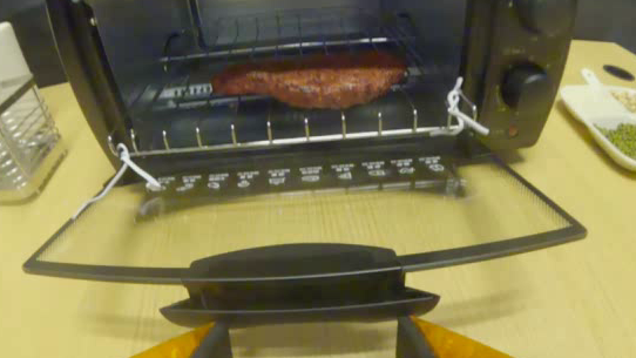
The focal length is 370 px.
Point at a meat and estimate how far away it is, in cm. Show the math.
Position in the image: (342, 80)
Endpoints: (214, 89), (403, 76)
Size in pixels = √((403 − 214)² + (89 − 76)²) = 189 px
True size ≈ 18.1 cm
Distance from the camera = focal length × true size / size in pixels = 370 × 18.1 / 189 = 35.4 cm
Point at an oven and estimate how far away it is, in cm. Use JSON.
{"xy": [263, 191], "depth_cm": 28.3}
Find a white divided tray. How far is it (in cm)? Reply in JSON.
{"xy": [591, 103], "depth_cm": 32.9}
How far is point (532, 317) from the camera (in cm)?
17.4
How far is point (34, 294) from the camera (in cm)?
21.6
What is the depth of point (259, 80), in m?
0.349
